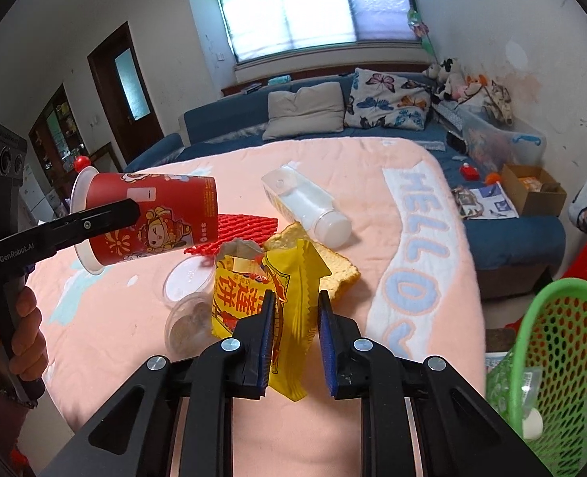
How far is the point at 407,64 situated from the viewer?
1566 millimetres

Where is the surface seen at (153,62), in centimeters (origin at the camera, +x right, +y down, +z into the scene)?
(-140.9, -175.4, 166.4)

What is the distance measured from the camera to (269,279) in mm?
125

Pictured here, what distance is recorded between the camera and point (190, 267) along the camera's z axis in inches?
12.08

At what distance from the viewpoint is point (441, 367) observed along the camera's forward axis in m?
0.061

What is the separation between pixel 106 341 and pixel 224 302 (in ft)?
0.783

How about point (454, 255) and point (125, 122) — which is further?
point (125, 122)

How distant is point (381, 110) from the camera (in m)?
1.427

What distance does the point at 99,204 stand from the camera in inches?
5.16

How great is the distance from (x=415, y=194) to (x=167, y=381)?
1.201ft

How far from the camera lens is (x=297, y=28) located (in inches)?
73.25

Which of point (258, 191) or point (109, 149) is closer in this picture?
point (258, 191)

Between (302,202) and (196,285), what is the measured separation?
0.167 m

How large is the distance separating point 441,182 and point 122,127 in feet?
11.399

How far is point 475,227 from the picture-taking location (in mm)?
629

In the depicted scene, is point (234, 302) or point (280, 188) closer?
point (234, 302)

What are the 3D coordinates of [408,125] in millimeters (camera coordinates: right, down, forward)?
(745, -733, 1348)
